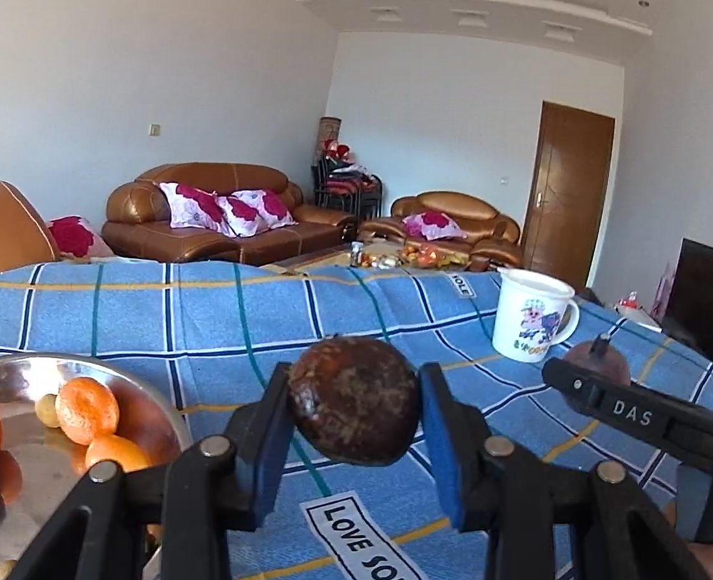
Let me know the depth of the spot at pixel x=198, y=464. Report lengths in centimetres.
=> approx. 7.1 cm
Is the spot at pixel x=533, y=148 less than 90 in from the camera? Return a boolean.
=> false
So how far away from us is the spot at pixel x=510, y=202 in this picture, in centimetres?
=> approx. 398.6 cm
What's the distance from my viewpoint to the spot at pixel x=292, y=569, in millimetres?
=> approx. 157 mm
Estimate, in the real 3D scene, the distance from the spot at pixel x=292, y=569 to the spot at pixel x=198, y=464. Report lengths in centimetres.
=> approx. 13.7 cm
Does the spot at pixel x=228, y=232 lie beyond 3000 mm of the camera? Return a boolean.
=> false
